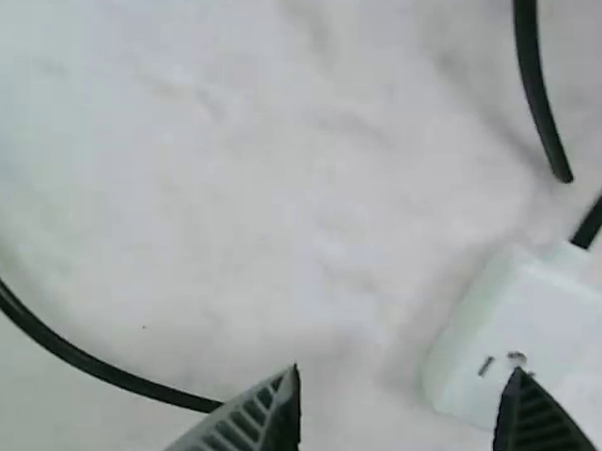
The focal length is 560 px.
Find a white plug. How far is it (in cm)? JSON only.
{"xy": [528, 314], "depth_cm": 16.4}
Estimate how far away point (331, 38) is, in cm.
13.4
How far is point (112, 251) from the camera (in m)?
0.155
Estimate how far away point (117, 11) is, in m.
0.132
